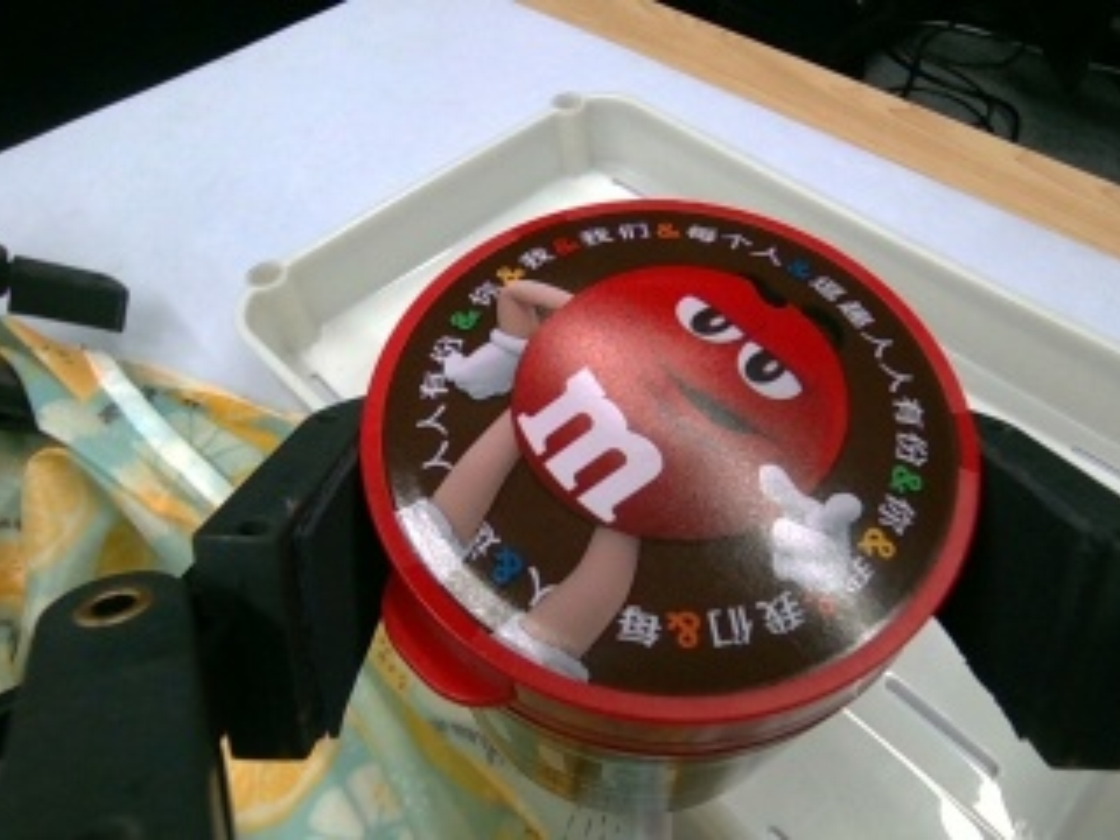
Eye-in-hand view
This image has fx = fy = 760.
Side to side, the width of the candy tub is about 0.065m.
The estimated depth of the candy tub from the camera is 0.079m.
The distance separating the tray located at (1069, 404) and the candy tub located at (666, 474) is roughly 0.254m.
